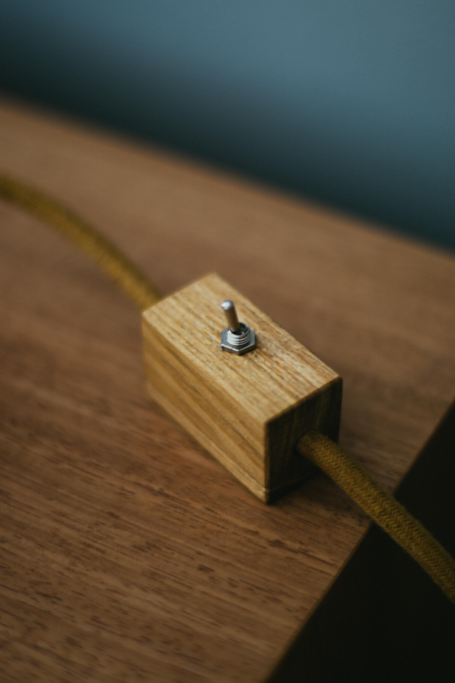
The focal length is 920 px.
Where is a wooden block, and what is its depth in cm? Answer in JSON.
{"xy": [239, 385], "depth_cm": 20.9}
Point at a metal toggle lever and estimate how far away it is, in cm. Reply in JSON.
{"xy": [236, 332], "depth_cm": 21.5}
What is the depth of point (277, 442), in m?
0.208
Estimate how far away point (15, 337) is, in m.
0.273
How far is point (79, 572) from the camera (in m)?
0.215
